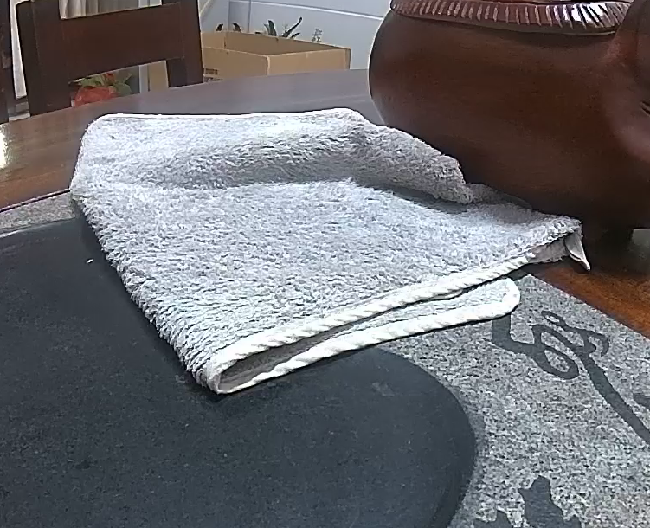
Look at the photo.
Is it more than 90mm from the camera to the spot at pixel (x=158, y=369)? Write 1 for yes and 0 for no.

1

Is it more than 1000mm from the camera to the spot at pixel (x=3, y=134)? Write 1 for yes and 0 for no.

0

Is it more than 200mm from the camera to the spot at pixel (x=530, y=201)? Write 1 for yes and 0 for no.

1

Is it more than 210mm from the camera to the spot at pixel (x=625, y=128)? Write 1 for yes and 0 for no.

1

Is it more than 170mm from the camera to the spot at pixel (x=478, y=313)? Write 1 for yes and 0 for no.

1

Is it more than 200mm from the camera to the spot at pixel (x=283, y=255)? Write 1 for yes and 0 for no.

1

